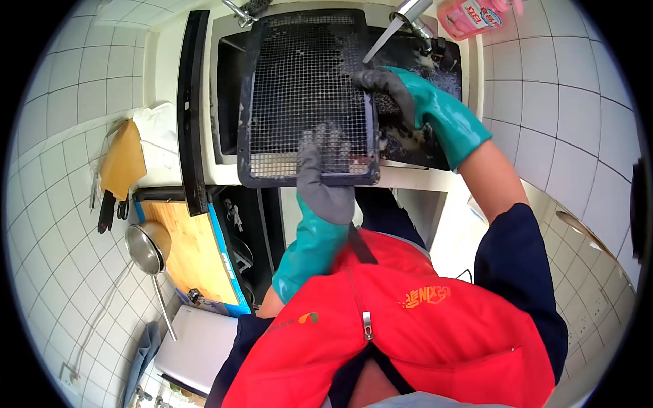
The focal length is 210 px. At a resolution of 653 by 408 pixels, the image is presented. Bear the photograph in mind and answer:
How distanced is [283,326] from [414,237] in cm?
51.2

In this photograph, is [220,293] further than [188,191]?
Yes

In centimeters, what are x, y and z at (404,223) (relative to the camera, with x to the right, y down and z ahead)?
(27.3, 4.3, 70.7)

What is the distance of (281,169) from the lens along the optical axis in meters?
0.369

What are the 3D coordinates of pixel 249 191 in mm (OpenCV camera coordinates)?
(-358, -89, 919)

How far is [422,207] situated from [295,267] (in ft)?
2.305

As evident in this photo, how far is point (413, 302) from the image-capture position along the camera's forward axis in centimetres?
21.7

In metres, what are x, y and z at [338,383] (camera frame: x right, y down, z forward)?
(0.010, 0.144, 0.132)

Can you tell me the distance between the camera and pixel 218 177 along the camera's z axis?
542 millimetres

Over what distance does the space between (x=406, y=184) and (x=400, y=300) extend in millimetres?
382

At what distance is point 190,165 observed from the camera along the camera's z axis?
457 mm

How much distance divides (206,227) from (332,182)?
0.423 m

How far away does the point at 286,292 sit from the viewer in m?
0.343

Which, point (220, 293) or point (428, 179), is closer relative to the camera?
point (428, 179)

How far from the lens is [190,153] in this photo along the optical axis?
0.445 m

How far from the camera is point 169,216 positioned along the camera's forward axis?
54.1cm

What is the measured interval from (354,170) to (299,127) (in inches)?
5.11

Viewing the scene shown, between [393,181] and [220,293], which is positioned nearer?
[393,181]

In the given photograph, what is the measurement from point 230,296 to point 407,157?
2.485 ft

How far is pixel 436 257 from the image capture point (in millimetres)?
673

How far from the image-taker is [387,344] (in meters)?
0.163
